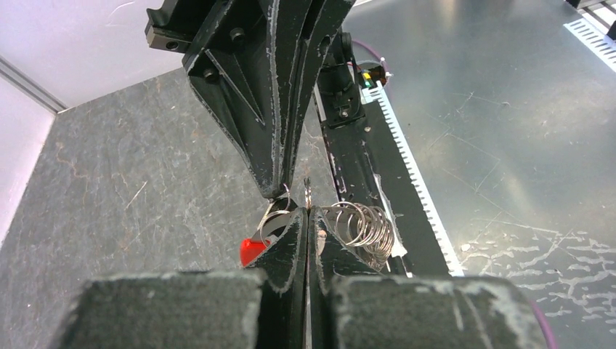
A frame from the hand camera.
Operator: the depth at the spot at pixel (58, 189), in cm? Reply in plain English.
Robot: Close to 69.0 centimetres.
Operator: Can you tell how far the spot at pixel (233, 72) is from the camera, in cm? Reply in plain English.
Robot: Estimated at 15.8 centimetres.
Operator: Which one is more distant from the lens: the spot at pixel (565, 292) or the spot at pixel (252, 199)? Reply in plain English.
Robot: I'd go with the spot at pixel (252, 199).
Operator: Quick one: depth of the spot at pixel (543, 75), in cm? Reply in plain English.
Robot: Maybe 51.5 centimetres.
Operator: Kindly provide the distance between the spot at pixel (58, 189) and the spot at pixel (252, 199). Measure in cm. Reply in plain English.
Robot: Roughly 48.5 centimetres in a straight line.
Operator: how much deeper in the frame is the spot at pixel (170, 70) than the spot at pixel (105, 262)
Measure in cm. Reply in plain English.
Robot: The spot at pixel (170, 70) is 31.0 centimetres farther back.
